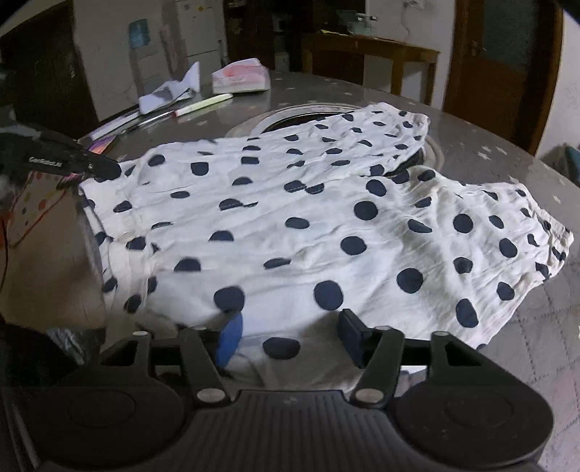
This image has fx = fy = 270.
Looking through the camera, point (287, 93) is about 53 centimeters away.
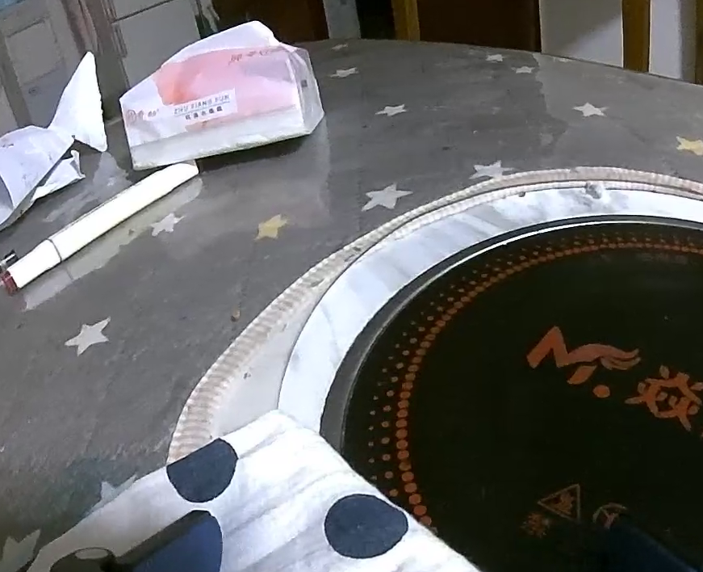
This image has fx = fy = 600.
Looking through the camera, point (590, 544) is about 14 centimeters away.
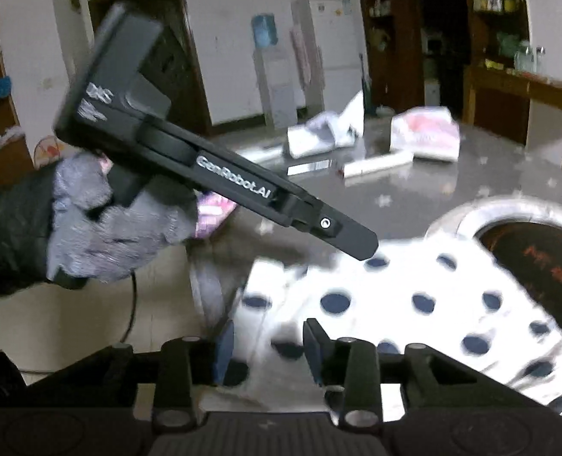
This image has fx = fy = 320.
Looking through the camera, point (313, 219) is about 15 centimeters away.
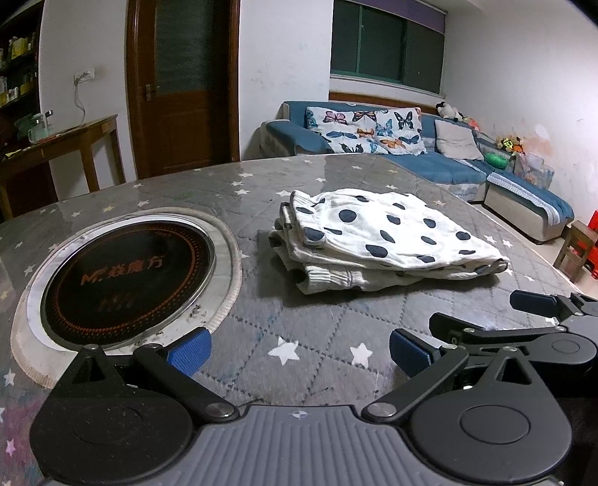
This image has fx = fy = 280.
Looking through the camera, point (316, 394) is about 18 centimeters away.
